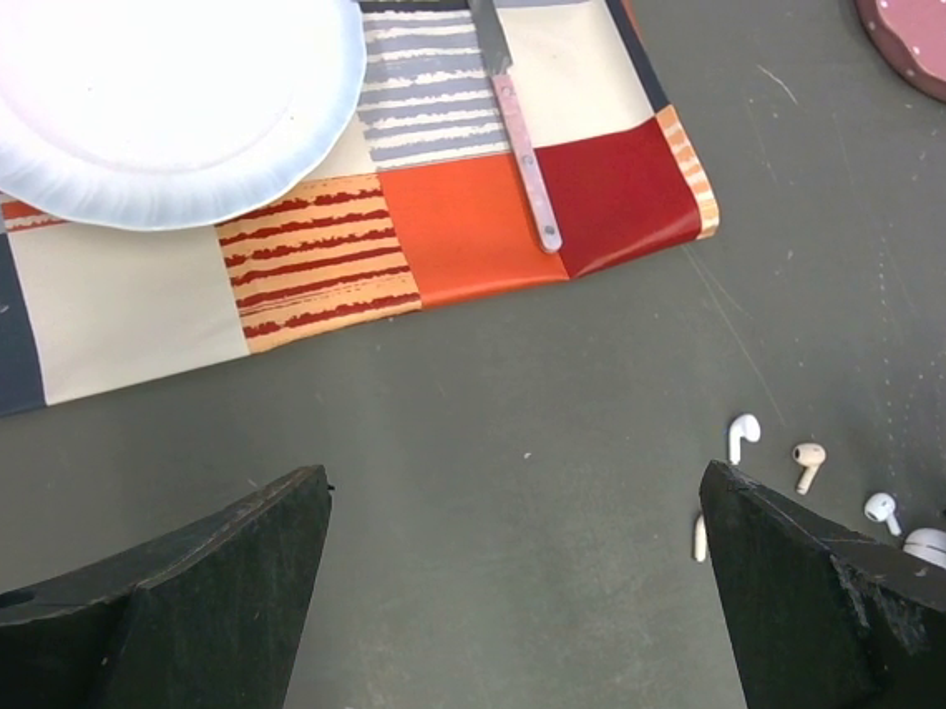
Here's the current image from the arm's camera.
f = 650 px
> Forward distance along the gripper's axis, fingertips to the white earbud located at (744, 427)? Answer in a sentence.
Counting only the direction the gripper points, the white earbud located at (744, 427) is ahead of the jaw tips by 16.3 cm.
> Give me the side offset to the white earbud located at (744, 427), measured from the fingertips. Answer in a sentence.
The side offset from the fingertips to the white earbud located at (744, 427) works out to 14.2 cm to the right.
